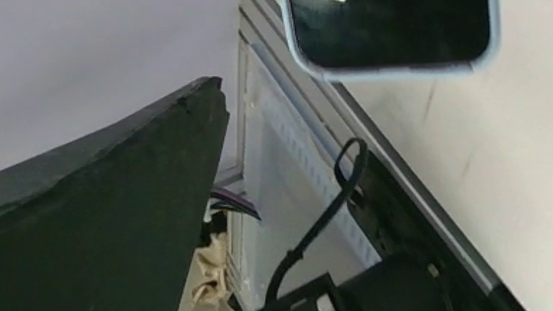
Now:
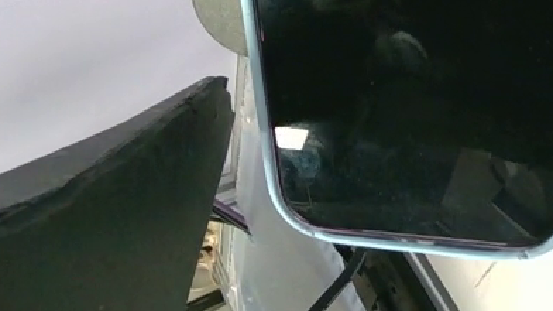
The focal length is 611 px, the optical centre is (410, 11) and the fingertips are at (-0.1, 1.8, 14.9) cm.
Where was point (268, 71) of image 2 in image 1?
out of view
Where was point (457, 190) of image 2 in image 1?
[423, 35]
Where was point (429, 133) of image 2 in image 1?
out of view
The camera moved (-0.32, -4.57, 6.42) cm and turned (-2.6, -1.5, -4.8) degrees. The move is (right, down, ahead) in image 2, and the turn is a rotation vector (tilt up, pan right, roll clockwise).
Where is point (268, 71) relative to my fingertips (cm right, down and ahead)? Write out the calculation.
In image 1: out of view, so can't triangulate
Depth: about 14.0 cm
Right of the camera = (x - centre x) * depth / focal length = (268 - 410) * 14.0 / 611 = -3.3 cm
Down from the camera = (y - centre y) * depth / focal length = (71 - 11) * 14.0 / 611 = 1.4 cm
Offset = (right, down, depth) - fingertips = (-3.3, 1.4, 14.0) - (-0.1, 1.8, 14.9) = (-3.2, -0.4, -0.9) cm
Between the fingers? maybe
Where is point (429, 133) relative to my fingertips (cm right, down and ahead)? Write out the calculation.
In image 1: out of view, so can't triangulate
Depth: about 14.0 cm
Right of the camera = (x - centre x) * depth / focal length = (429 - 410) * 14.0 / 611 = 0.4 cm
Down from the camera = (y - centre y) * depth / focal length = (133 - 11) * 14.0 / 611 = 2.8 cm
Offset = (right, down, depth) - fingertips = (0.4, 2.8, 14.0) - (-0.1, 1.8, 14.9) = (0.5, 1.0, -0.9) cm
Between the fingers? yes
